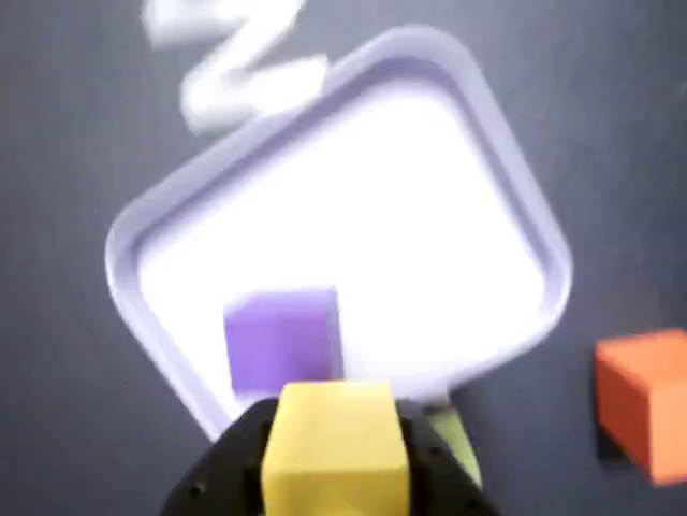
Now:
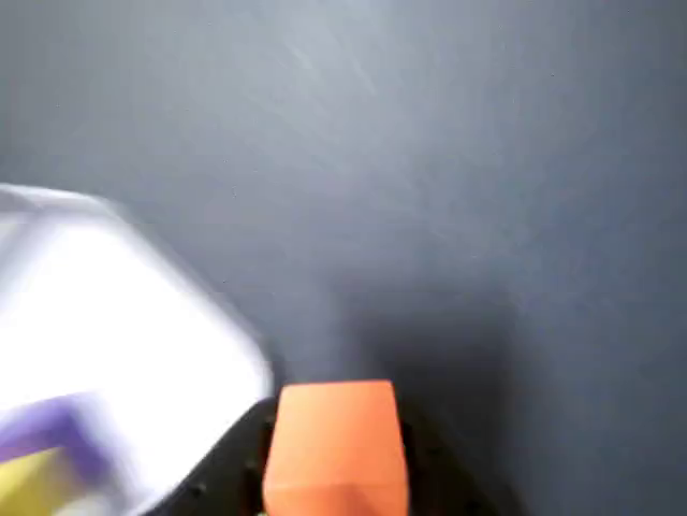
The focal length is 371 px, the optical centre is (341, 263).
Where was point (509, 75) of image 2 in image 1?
out of view
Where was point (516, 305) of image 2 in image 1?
out of view
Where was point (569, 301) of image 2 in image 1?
out of view
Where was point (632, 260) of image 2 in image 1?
out of view
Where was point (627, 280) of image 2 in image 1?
out of view
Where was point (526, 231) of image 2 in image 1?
out of view
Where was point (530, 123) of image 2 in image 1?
out of view
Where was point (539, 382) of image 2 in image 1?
out of view
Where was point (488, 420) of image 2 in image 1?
out of view
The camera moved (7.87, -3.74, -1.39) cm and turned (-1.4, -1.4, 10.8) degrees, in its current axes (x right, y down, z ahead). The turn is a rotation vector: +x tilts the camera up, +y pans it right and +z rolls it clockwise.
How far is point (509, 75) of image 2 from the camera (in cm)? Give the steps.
In image 1: out of view, so can't triangulate
Depth ≈ 10.3 cm
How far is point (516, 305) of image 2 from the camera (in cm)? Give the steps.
In image 1: out of view, so can't triangulate
Depth ≈ 11.8 cm
